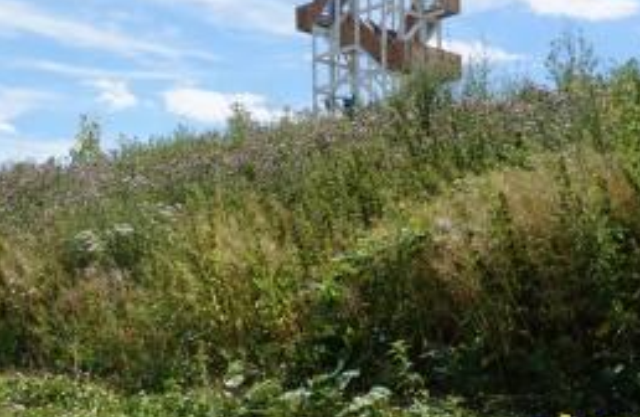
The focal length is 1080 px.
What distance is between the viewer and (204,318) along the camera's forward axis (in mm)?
10142

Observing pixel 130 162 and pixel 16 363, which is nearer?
pixel 16 363

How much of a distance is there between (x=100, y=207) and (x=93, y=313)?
292cm

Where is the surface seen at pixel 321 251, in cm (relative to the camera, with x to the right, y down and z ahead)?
(0, 41, 1021)

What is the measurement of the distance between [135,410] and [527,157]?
4.17 m

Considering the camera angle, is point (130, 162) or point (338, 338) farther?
point (130, 162)

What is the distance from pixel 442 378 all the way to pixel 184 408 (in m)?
2.07

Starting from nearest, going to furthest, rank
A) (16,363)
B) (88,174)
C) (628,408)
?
(628,408) < (16,363) < (88,174)

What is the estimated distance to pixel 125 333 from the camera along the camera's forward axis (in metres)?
10.6

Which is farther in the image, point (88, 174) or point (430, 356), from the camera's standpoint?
point (88, 174)

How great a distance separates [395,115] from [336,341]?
4.68 meters

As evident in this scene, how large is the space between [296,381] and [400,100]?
551 cm

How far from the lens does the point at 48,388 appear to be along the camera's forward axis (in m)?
9.90

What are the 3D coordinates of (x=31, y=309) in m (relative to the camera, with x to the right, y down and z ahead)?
(-3.31, 1.15, 12.08)

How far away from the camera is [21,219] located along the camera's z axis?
47.5 feet

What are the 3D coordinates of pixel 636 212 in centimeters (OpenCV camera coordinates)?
(226, 4, 822)

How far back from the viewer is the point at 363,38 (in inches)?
1364

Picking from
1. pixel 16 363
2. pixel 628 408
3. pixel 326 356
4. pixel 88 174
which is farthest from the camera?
pixel 88 174

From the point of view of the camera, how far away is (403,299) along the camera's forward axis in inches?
353

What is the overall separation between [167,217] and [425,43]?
2326 centimetres

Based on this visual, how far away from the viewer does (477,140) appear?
11401mm

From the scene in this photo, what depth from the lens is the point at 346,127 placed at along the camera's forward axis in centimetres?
1383

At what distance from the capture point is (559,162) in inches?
354
